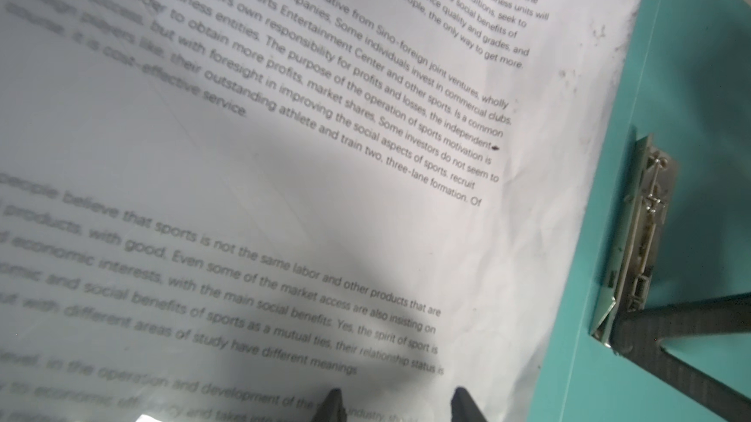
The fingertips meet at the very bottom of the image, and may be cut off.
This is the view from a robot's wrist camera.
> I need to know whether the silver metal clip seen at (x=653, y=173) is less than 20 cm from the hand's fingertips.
yep
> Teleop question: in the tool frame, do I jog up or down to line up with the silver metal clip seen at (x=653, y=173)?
up
